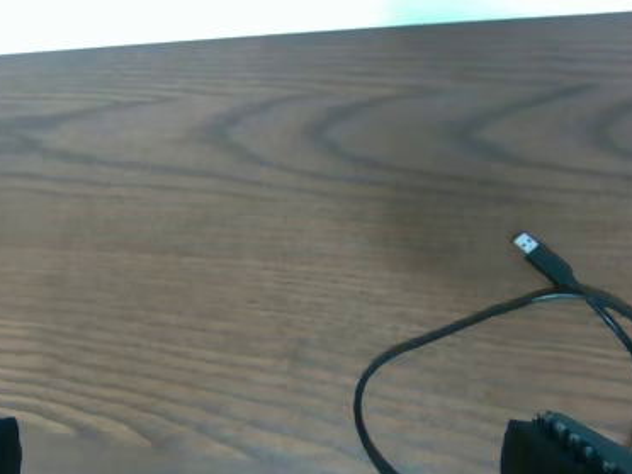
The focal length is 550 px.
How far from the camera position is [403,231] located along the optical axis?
0.405 m

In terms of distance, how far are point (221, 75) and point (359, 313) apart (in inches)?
9.61

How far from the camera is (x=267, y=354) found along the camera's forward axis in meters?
0.386

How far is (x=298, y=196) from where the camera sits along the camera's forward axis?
0.428 meters

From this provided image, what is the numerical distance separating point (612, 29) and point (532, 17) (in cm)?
5.7

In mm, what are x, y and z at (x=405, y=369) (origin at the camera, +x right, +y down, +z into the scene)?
(58, 88, 369)

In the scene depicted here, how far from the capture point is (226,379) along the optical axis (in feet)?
1.258

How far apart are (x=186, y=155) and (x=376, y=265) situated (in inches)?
7.30

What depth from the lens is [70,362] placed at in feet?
1.330

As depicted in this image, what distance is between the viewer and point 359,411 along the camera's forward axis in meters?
0.363

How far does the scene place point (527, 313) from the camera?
37.1 centimetres

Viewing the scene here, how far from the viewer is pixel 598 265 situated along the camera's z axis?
1.232ft

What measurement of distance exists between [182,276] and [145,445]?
0.126 meters

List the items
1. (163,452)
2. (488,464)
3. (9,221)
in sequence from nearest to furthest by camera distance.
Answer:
(488,464)
(163,452)
(9,221)

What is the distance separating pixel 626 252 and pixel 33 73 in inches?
20.79

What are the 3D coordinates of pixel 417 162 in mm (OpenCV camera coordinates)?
(74, -56, 423)

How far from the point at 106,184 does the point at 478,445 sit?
348mm

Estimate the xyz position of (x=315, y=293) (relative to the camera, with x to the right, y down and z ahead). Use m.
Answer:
(-0.002, 0.040, 0.398)

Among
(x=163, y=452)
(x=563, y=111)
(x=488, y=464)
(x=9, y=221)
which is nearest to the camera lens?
(x=488, y=464)

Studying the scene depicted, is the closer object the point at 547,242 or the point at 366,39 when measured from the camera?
the point at 547,242

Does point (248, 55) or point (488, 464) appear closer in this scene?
point (488, 464)

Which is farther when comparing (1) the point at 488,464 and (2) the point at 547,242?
(2) the point at 547,242

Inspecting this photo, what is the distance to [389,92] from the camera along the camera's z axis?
1.474ft
